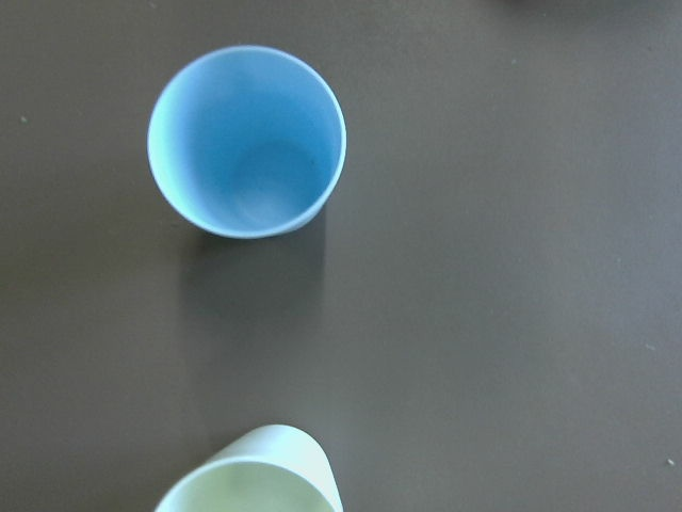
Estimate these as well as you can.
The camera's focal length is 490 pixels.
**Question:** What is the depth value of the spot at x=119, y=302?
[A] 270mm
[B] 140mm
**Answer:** [A] 270mm

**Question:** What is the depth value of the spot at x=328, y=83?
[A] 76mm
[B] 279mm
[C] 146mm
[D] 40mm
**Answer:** [B] 279mm

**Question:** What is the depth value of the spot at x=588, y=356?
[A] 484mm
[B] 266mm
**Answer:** [B] 266mm

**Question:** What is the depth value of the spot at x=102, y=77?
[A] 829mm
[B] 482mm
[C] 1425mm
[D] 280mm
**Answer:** [D] 280mm

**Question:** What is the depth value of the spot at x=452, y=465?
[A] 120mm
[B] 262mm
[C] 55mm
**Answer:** [B] 262mm

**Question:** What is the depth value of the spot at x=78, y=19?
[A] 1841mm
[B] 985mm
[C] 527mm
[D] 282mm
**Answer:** [D] 282mm

